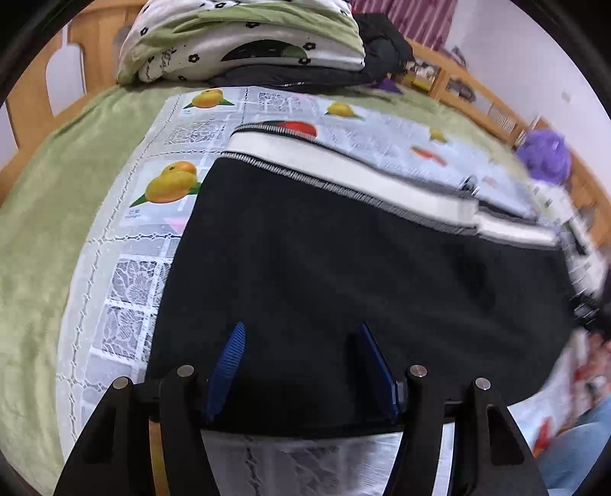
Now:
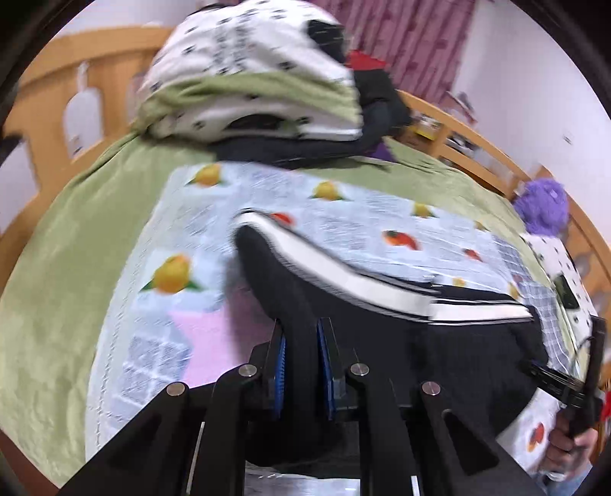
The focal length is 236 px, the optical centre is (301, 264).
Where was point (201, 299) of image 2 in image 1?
hidden
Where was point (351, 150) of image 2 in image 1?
[358, 79]
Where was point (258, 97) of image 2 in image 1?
[259, 25]
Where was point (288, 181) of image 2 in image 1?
[299, 100]
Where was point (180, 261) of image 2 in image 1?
[183, 166]
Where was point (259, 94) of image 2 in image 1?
[260, 22]
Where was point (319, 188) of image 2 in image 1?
[332, 107]
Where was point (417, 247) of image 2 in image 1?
[444, 163]
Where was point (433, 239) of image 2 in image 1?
[455, 162]
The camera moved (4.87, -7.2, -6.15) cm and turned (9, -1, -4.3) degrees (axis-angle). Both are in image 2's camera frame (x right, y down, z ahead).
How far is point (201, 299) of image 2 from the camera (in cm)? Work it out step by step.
Same point in image 1: hidden, so can't triangulate
Estimated depth ≈ 26.4 cm
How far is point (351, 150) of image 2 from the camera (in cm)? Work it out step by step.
Same point in image 1: (358, 79)
Lens distortion: too large to triangulate
Estimated depth ≈ 56.0 cm
